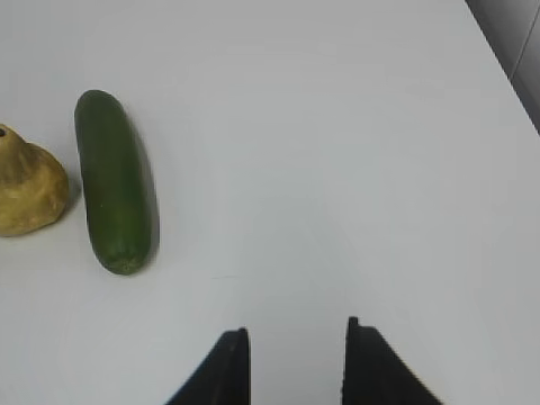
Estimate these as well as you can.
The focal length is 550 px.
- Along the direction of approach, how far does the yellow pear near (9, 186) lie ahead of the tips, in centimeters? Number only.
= 25.0
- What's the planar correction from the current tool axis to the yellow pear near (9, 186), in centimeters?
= 18.2 left; 3.8 down
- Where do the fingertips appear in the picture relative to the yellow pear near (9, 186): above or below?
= below
